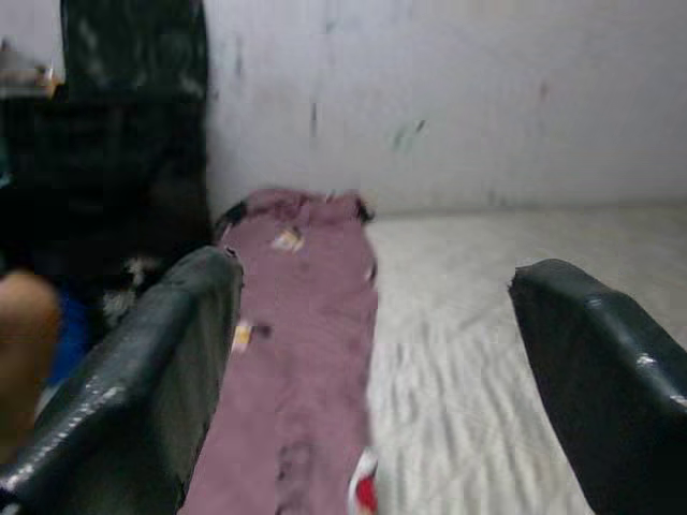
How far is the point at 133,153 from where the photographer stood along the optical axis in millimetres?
1061

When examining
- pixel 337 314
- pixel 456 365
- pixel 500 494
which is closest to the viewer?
pixel 500 494

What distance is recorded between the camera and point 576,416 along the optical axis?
0.254 feet

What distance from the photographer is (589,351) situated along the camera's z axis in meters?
0.072

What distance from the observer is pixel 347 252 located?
1.129 metres

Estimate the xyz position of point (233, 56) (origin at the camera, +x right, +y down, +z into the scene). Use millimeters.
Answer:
(-341, -606, 1355)

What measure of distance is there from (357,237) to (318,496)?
0.819 metres

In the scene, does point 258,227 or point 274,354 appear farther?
point 258,227

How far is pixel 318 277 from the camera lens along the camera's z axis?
101.7 cm

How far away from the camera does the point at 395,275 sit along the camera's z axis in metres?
1.060

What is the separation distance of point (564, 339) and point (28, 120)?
1.282 metres

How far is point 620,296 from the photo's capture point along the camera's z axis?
0.074m

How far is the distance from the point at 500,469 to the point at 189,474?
0.545 m

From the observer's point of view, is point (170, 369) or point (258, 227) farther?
point (258, 227)

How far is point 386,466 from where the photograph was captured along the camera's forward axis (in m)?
0.540

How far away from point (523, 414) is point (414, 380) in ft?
0.534

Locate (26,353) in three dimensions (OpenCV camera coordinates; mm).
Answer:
(-606, 196, 835)

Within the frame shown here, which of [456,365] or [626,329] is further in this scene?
[456,365]

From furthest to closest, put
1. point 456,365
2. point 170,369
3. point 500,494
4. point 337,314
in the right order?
point 337,314 → point 456,365 → point 500,494 → point 170,369

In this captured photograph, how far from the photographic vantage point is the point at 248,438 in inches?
22.41

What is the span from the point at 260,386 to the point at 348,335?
0.635 feet

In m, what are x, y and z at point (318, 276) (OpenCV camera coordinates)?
(-0.059, 0.058, 1.022)

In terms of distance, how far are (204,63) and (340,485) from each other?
1.276 metres
